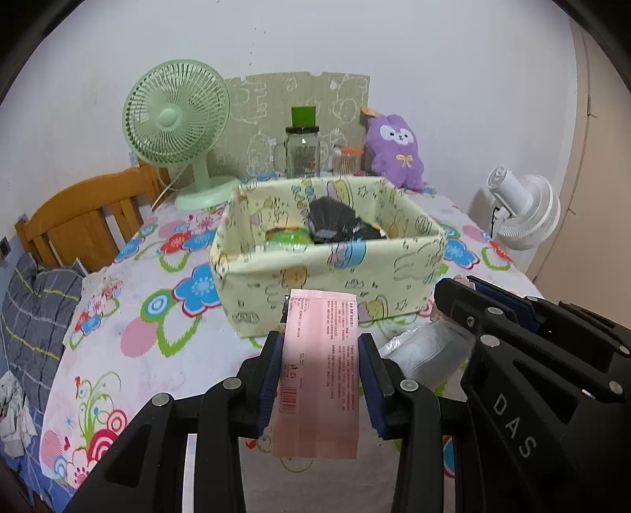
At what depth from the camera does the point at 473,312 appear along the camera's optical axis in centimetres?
9.3

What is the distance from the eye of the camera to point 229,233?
20.7cm

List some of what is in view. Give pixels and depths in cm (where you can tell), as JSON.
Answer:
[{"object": "pale yellow fabric storage box", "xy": [331, 272], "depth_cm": 18.1}, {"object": "glass jar", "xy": [302, 152]}, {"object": "green packet", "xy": [288, 236], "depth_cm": 25.7}, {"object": "green desk fan", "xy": [178, 126], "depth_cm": 30.7}, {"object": "purple plush toy", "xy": [396, 150], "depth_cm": 49.1}, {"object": "white packet", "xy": [422, 351], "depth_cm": 11.5}]

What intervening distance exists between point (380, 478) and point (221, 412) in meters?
0.146

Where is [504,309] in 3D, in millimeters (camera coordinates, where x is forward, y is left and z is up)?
(80, -80, -14)

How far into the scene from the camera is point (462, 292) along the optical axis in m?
0.104

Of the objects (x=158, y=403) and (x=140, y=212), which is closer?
(x=158, y=403)

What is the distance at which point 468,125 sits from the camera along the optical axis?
55.3 cm

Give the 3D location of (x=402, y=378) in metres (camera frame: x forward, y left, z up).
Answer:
(0.081, -0.032, -0.038)

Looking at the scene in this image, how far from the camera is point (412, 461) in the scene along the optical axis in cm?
4.5

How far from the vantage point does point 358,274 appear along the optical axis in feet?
0.615

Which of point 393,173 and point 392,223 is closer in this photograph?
point 392,223

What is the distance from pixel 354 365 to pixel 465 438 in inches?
2.64

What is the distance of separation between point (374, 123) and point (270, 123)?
26.4 cm

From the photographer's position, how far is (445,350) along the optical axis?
113 mm

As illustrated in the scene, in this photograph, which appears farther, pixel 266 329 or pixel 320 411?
pixel 266 329

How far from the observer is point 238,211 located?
0.823ft

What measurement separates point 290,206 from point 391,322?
0.182 m
